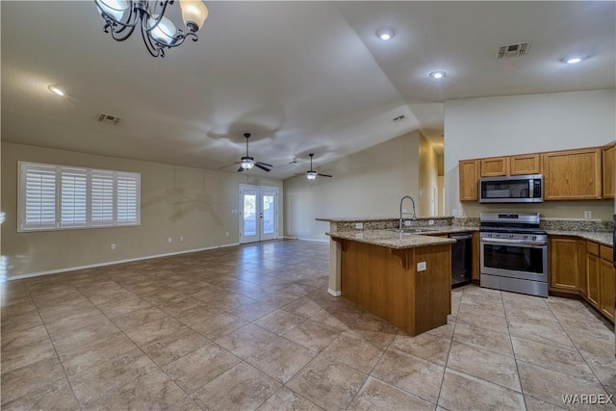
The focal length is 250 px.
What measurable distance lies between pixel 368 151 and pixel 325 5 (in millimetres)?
5925

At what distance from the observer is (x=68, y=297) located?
3.63 metres

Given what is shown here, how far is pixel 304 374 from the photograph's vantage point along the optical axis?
6.33 feet

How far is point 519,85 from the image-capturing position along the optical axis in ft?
12.5

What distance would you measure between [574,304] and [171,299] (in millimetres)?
5199

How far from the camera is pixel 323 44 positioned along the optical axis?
2953 millimetres

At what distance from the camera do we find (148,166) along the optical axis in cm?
632

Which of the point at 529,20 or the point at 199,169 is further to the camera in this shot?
the point at 199,169

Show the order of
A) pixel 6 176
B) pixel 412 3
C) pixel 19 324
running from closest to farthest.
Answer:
pixel 412 3 < pixel 19 324 < pixel 6 176

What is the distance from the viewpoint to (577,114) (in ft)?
12.7

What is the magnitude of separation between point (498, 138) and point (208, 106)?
4856 mm

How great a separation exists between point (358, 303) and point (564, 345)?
1.91 meters

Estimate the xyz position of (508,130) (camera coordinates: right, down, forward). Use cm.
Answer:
(337, -126, 429)

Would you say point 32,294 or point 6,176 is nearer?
point 32,294

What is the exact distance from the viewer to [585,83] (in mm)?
3611

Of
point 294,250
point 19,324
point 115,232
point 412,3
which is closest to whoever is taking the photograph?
point 412,3

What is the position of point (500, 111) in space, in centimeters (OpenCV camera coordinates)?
(328, -161, 435)

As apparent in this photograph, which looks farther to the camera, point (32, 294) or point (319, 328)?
point (32, 294)

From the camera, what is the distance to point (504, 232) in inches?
145

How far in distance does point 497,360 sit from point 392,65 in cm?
350

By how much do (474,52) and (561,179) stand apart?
227 cm

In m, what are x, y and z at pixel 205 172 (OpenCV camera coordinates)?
(-3.06, -0.98, 7.62)

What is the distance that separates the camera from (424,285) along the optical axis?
100 inches
